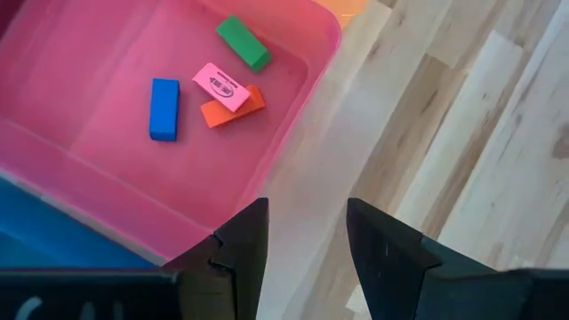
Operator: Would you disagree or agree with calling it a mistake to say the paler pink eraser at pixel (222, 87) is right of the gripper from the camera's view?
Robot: Agree
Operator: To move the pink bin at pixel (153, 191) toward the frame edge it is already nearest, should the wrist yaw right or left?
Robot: Right
